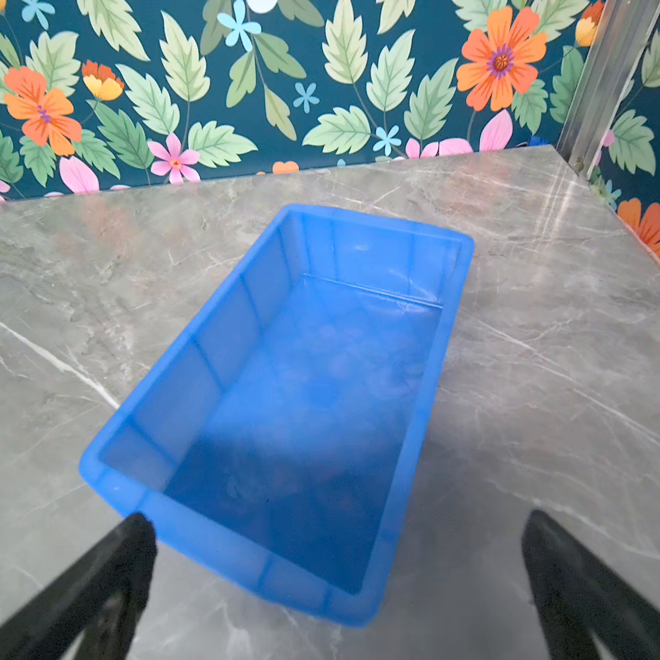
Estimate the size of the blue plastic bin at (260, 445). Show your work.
Actual size ≈ 20.4 cm
Edges: (220, 574), (316, 206)
Apparent size = sqrt((316 - 220)^2 + (574 - 206)^2) = 380 px
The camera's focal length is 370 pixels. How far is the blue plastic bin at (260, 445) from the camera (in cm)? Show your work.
Distance from the camera = focal length * actual size / apparent size = 370 * 20.4 / 380 = 19.9 cm
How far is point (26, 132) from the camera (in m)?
0.411
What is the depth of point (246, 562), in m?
0.130
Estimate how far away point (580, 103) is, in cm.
36.9
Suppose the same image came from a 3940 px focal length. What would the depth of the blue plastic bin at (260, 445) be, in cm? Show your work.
Distance from the camera = focal length * actual size / apparent size = 3940 * 20.4 / 380 = 211.5 cm
